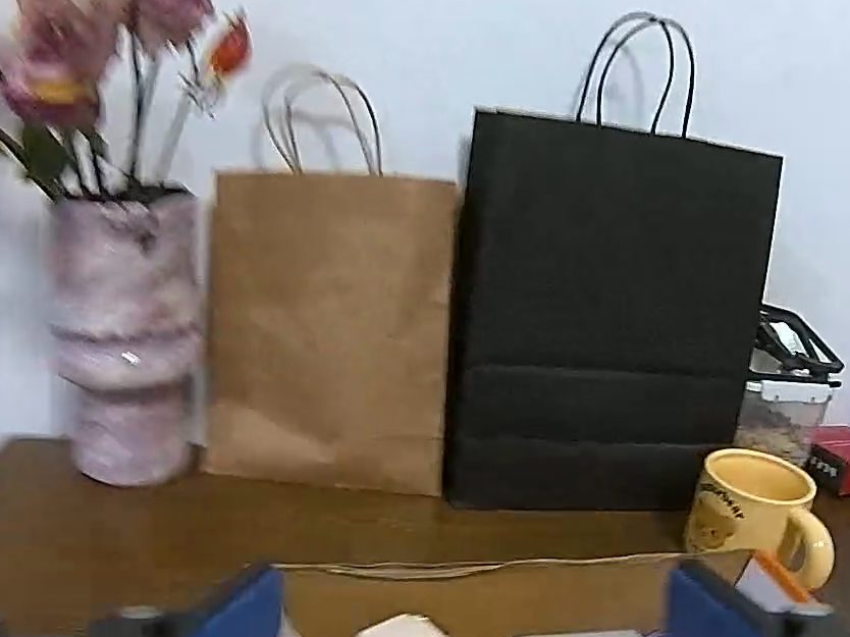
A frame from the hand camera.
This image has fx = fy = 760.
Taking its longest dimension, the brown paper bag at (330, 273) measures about 35 cm.
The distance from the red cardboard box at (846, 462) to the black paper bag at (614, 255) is 35 cm.
